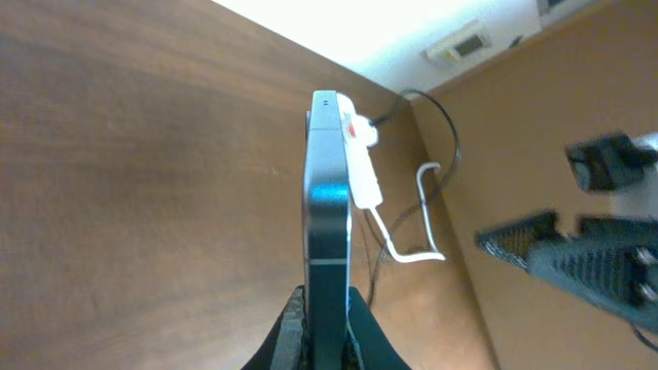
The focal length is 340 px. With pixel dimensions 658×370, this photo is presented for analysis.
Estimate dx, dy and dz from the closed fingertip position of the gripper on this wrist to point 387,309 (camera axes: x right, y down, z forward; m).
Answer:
(0.093, 0.167, 0.441)

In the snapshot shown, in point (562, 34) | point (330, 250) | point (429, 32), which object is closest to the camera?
point (330, 250)

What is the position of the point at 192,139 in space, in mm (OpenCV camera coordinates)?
(-148, -50, 358)

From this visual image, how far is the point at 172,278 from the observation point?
0.960 feet

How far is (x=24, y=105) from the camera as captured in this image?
0.25 metres

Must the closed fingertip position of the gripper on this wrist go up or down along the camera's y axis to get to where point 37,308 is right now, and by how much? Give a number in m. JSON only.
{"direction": "down", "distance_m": 0.048}

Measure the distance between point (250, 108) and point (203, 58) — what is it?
8.2 cm

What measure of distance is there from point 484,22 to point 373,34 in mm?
247

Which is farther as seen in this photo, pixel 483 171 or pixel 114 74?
pixel 483 171

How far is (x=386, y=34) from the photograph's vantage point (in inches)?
25.05

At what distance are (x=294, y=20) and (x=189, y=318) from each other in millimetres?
460

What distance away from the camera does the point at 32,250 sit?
22.7 cm

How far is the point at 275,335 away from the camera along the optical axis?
0.213 ft

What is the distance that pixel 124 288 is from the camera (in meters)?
0.26

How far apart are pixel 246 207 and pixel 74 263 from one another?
0.562ft

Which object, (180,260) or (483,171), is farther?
(483,171)

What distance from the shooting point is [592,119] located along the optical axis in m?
0.74

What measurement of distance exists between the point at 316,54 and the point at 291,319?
0.63 m

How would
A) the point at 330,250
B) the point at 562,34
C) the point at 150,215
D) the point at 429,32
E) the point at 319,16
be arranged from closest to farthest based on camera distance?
the point at 330,250
the point at 150,215
the point at 319,16
the point at 429,32
the point at 562,34

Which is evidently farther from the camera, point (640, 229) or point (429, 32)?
point (429, 32)

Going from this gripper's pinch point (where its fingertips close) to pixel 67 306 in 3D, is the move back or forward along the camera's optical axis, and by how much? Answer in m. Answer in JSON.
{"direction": "forward", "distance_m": 0.135}

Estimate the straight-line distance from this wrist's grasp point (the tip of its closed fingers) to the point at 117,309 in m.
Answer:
0.23

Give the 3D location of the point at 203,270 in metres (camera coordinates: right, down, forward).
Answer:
(-0.121, 0.081, 0.317)

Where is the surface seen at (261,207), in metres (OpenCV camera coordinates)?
(-0.082, 0.026, 0.402)

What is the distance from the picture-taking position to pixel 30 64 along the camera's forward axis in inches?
10.32

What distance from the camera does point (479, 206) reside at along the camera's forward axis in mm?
884

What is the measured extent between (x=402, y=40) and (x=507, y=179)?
44.8cm
